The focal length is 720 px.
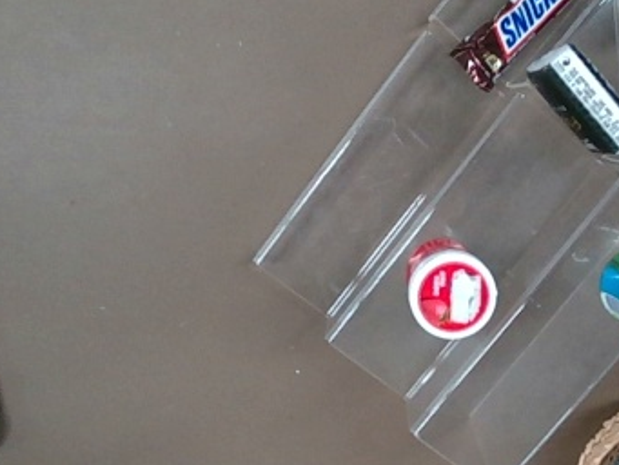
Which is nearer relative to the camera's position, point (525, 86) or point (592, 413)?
point (525, 86)

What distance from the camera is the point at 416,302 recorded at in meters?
0.397

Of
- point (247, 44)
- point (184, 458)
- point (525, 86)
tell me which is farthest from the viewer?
point (184, 458)

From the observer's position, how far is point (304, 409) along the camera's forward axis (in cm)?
62.5

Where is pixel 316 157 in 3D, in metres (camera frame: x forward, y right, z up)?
(0.592, 0.007, 0.060)

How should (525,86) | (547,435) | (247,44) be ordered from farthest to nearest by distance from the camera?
(247,44) > (525,86) > (547,435)

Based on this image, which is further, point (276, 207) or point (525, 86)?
point (276, 207)

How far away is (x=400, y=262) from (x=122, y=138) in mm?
238

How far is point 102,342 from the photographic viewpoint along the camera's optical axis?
2.077 ft

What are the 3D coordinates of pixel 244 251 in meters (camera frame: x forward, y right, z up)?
(0.611, -0.053, -0.016)

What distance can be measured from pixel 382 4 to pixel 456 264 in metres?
0.266

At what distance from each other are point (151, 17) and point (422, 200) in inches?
9.77

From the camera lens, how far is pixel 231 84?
592 millimetres

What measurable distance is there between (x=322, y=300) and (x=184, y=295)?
114mm

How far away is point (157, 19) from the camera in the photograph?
0.592m

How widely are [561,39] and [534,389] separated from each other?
0.880 ft

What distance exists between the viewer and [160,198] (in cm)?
61.0

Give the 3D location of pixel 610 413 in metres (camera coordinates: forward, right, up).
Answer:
(0.603, 0.268, -0.161)

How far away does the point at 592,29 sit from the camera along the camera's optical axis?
0.551 metres

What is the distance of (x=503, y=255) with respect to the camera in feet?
1.928

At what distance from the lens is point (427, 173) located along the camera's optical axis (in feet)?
1.916

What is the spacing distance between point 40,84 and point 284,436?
34.2cm

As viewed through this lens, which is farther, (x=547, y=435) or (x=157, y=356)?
(x=157, y=356)
